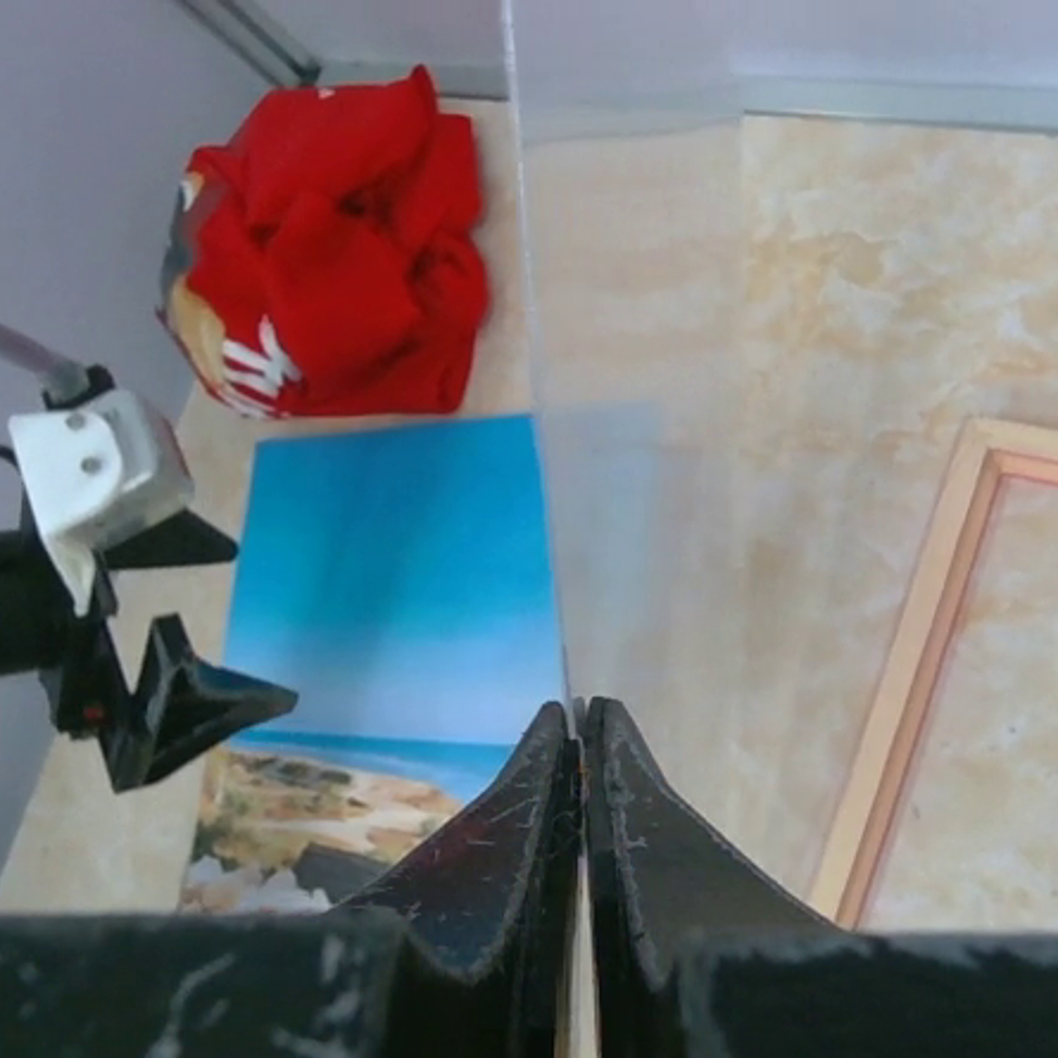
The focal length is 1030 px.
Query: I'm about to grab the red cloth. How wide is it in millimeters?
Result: 172
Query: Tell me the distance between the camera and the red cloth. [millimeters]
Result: 623
